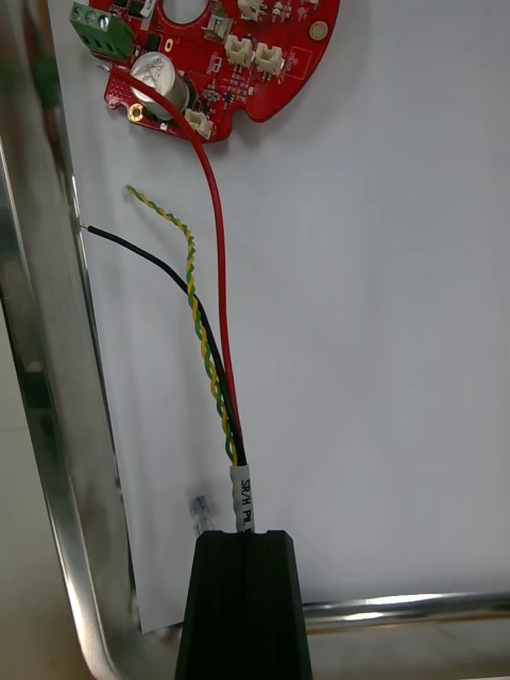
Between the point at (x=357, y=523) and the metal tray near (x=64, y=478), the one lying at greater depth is the point at (x=357, y=523).
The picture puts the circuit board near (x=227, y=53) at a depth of 13.9 cm.
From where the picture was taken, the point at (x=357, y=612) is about 18.3 cm away.
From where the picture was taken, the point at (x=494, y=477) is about 17.6 cm away.
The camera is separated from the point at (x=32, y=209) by 14.6 cm.
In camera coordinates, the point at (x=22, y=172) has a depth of 14.2 cm.
